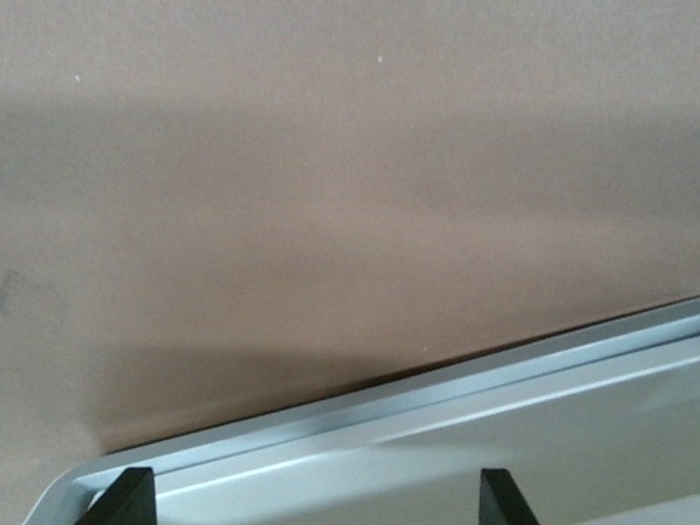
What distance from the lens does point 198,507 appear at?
0.20m

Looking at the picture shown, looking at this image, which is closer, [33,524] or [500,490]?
[500,490]

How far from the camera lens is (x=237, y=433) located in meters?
0.20

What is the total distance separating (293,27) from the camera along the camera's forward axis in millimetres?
169

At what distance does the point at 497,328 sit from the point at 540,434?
1.70 inches

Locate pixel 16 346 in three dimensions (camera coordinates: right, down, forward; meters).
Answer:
(-0.128, 0.032, 0.208)

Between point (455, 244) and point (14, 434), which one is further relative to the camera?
point (14, 434)

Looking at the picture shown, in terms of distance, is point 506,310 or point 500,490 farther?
point 506,310

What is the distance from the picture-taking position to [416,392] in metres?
0.20

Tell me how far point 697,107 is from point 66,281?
8.82 inches

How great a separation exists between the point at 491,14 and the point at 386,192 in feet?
0.20

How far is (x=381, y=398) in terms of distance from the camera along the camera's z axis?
0.20 metres

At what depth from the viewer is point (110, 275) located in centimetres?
19.8

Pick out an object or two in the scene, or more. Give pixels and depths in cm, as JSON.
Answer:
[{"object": "drawer", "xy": [391, 406], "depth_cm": 20.6}]

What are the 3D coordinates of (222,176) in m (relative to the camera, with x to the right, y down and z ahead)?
(-0.043, -0.028, 0.185)

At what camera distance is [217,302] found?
20.3cm

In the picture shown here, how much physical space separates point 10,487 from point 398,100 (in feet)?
0.75

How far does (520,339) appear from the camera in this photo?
212 millimetres
